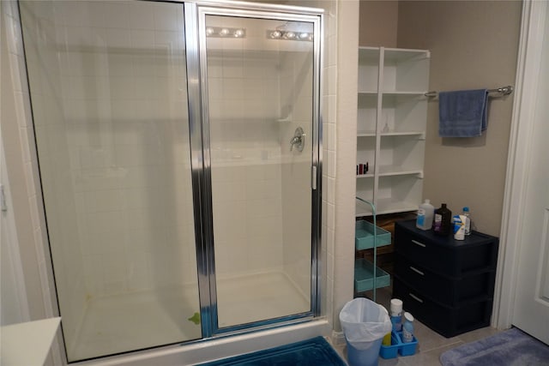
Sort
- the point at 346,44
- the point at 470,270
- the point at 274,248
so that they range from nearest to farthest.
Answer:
the point at 346,44
the point at 470,270
the point at 274,248

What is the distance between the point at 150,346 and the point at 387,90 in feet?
8.57

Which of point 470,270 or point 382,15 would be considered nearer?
point 470,270

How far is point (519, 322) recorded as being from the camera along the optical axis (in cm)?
224

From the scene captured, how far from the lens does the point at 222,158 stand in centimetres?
271

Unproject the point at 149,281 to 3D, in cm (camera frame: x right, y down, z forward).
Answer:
(-92, 73, 257)

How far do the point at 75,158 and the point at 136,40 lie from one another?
2.91 ft

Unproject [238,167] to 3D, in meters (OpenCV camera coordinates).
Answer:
(-0.28, -0.12, 2.74)

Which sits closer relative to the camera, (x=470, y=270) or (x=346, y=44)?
(x=346, y=44)

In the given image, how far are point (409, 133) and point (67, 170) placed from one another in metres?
2.50

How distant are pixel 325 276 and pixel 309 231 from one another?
0.30 metres

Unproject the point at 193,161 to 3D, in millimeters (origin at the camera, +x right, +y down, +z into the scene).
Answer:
(-457, -121, 1955)

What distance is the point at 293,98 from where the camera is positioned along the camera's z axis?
245cm

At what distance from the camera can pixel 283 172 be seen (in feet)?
8.99

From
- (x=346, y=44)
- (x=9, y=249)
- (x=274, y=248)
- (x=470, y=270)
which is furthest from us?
(x=274, y=248)

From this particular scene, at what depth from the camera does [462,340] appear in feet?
7.19

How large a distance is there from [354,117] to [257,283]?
150 cm

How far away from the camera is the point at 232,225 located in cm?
282

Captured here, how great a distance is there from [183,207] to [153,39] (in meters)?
1.17

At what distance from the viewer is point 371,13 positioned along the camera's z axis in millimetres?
2951

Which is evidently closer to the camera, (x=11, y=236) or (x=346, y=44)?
(x=11, y=236)

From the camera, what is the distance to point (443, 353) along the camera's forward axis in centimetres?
206

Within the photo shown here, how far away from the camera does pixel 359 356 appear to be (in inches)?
74.4
